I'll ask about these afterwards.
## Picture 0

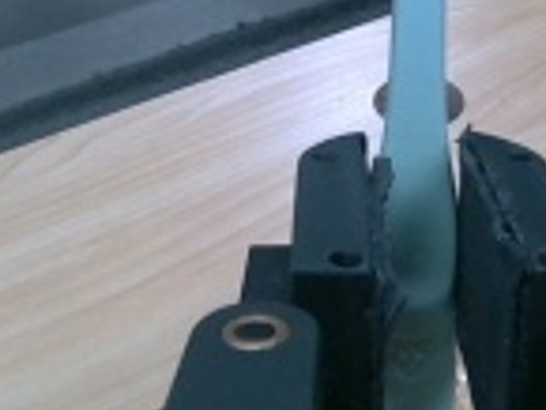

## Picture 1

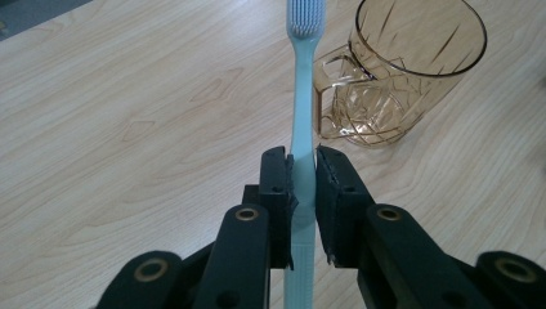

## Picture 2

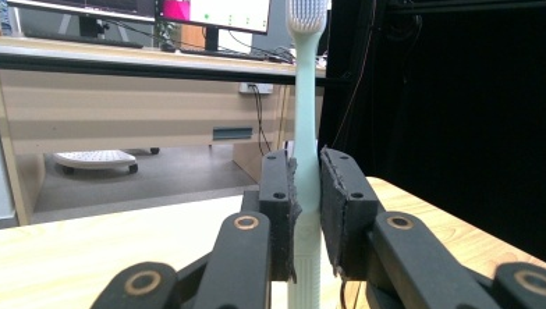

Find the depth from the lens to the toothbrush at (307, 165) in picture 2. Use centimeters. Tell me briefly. Looks like 10.5 cm.
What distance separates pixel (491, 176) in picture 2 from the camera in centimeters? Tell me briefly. Depth: 105.4 cm.
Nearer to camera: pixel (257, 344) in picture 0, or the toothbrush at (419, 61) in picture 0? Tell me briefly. Pixel (257, 344) in picture 0, I think.
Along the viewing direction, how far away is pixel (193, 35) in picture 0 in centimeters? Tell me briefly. The camera is 157.8 cm from pixel (193, 35) in picture 0.
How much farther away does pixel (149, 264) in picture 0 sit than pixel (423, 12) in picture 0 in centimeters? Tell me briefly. Close to 27.0 cm.
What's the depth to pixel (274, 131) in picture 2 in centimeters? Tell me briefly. It's 163.2 cm away.
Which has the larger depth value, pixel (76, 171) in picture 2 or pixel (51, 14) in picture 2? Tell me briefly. I'd go with pixel (76, 171) in picture 2.
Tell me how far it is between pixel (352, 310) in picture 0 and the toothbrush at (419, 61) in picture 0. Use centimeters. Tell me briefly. They're about 3.8 cm apart.
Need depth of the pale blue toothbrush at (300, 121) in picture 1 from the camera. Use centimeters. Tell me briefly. 10.4 cm or so.
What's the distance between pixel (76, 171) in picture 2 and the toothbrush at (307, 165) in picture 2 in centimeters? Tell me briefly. It's about 196.4 cm.
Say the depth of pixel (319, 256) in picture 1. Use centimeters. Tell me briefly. The depth is 20.4 cm.
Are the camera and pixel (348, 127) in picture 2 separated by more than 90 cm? Yes
